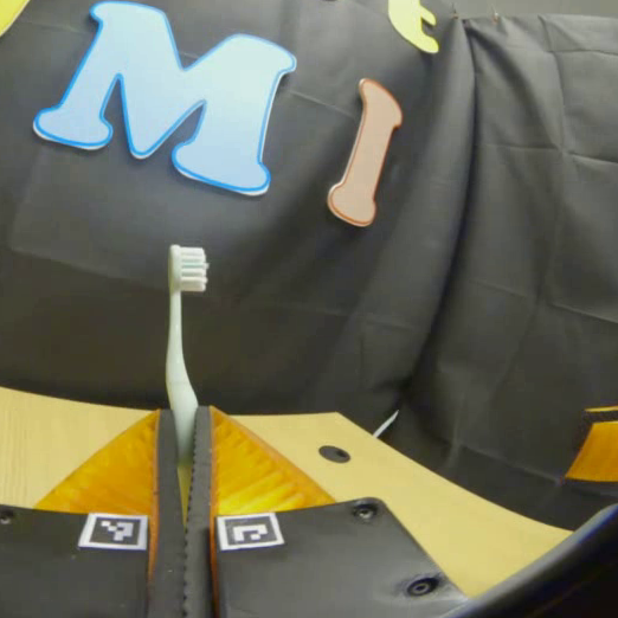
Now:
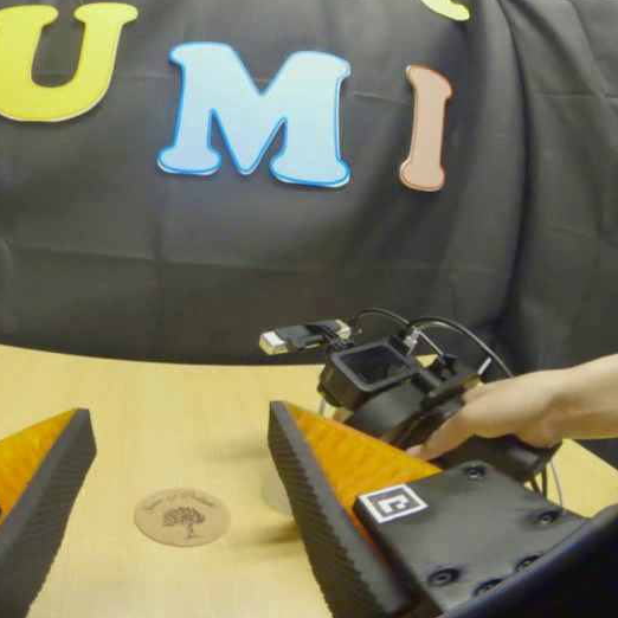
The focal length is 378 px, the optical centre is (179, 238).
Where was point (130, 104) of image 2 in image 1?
[27, 55]
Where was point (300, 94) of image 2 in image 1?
[229, 78]
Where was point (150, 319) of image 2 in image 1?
out of view
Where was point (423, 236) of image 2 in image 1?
[339, 276]
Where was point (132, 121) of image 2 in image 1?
[22, 73]
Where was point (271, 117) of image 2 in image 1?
[188, 97]
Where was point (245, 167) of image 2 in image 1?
[140, 149]
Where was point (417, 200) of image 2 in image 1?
[341, 233]
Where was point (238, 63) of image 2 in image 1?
[167, 32]
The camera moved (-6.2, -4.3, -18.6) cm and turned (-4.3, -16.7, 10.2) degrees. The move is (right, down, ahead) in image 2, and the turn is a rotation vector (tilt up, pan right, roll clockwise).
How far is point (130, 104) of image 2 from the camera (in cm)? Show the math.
In image 1: (27, 55)
Lens distortion: too large to triangulate
Estimated depth ≈ 75.9 cm
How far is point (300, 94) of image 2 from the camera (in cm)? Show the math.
In image 1: (229, 78)
Lens distortion: too large to triangulate
Estimated depth ≈ 75.9 cm
